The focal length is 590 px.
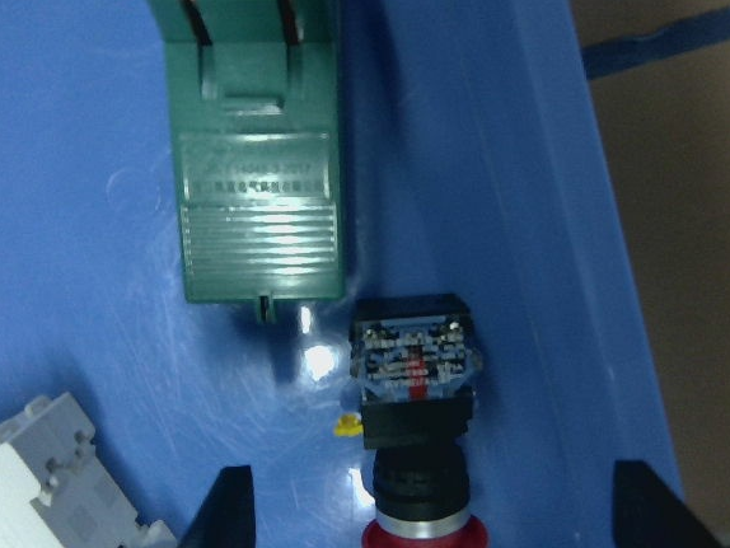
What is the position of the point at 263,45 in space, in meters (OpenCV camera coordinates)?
(-0.025, -0.057, 0.146)

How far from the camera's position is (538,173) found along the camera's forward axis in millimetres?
165

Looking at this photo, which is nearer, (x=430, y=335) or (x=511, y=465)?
(x=430, y=335)

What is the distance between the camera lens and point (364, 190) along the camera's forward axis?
7.21 inches

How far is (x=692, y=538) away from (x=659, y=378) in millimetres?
99

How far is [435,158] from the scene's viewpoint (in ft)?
0.595

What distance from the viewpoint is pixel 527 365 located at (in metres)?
0.194

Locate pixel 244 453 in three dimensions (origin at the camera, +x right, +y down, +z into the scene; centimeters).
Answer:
(-4.0, 6.0, 20.0)

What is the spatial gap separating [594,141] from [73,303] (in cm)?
16.3

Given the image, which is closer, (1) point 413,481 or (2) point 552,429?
(1) point 413,481

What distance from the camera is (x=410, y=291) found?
189 mm

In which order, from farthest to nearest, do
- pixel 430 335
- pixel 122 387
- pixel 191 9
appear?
1. pixel 122 387
2. pixel 430 335
3. pixel 191 9

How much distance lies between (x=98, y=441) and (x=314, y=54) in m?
0.142

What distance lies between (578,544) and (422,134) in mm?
151

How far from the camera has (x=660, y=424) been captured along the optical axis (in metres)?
0.170

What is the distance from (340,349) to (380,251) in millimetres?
35

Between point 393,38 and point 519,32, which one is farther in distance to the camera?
point 393,38

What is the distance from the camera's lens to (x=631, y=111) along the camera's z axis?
0.602ft

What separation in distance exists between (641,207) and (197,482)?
173mm

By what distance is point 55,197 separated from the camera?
0.598 ft

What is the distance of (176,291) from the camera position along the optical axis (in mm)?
189

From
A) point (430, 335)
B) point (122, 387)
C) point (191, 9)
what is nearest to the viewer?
point (191, 9)

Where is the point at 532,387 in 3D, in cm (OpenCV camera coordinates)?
(5.6, 3.8, 19.5)
